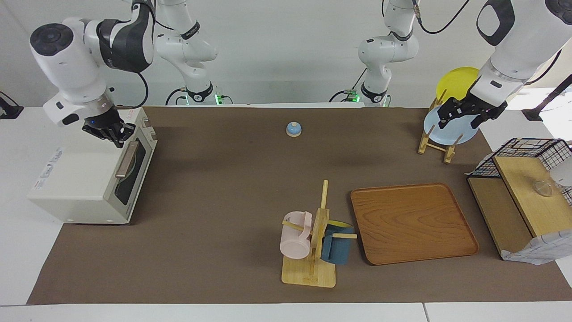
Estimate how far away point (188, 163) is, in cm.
105.9
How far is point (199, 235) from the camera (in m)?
0.897
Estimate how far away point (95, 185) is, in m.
0.762
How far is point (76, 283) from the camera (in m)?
0.804
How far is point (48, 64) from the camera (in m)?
0.494
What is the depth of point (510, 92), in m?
0.559
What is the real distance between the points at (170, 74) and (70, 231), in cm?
119.9
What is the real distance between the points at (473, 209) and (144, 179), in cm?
117.6
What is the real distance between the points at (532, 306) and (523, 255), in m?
0.140
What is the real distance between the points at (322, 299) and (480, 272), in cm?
49.9
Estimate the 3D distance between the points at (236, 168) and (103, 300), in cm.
56.1
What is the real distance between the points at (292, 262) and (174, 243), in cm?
38.1
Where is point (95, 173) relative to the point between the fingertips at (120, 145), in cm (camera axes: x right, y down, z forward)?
-6.7, 8.2, -0.8
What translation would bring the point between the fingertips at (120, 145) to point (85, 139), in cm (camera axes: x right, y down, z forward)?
-14.8, -2.0, 6.3
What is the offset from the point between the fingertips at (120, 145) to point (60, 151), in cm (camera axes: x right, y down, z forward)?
-19.8, 1.7, 3.1
